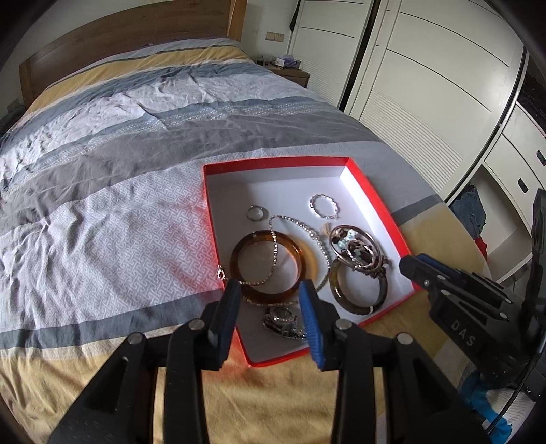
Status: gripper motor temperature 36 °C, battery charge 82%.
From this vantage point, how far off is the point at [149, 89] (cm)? I'd estimate 48.5 centimetres.
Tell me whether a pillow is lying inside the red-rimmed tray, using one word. No
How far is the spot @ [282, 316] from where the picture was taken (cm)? 17.5 centimetres from the camera.
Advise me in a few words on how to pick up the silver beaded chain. Pinch gently and lift slowly.
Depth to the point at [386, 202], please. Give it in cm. Approximately 29.4 centimetres.
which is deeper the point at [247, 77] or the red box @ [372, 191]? Probably the point at [247, 77].
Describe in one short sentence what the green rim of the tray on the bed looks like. The tray's rim is red, not green.
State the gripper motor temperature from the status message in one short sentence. The gripper motor temperature is 36 °C.
